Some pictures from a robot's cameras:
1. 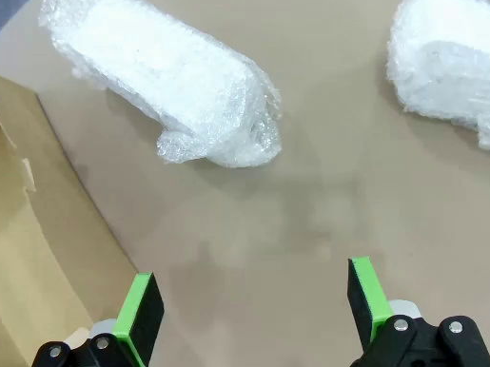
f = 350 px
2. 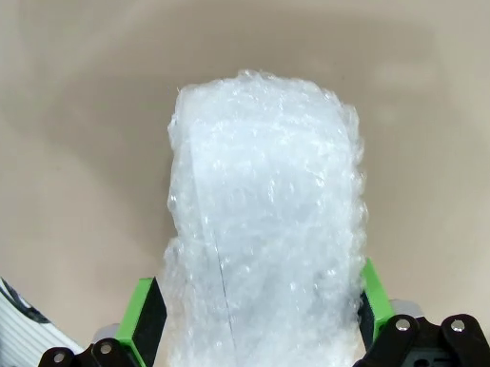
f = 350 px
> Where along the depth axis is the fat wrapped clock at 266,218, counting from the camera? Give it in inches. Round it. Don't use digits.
Four inches.
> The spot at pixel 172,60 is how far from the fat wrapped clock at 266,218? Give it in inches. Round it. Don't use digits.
Four inches.
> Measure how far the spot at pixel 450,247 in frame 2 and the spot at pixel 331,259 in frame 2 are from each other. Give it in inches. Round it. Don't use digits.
Five inches.
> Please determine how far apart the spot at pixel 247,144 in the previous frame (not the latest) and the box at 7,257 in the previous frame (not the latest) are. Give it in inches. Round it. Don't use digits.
Ten inches.
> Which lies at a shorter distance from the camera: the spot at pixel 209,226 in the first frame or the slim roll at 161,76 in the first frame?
The slim roll at 161,76 in the first frame.
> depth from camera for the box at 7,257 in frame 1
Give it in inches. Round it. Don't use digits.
Eleven inches.
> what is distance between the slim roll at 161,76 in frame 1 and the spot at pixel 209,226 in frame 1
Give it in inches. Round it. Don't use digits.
Five inches.
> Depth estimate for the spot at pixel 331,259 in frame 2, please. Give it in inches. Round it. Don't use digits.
Four inches.
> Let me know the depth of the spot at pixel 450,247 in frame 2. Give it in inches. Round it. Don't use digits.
Seven inches.
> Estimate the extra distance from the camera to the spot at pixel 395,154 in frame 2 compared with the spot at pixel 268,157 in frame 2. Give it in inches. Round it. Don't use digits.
Three inches.
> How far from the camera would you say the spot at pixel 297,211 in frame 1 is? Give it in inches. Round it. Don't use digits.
Ten inches.
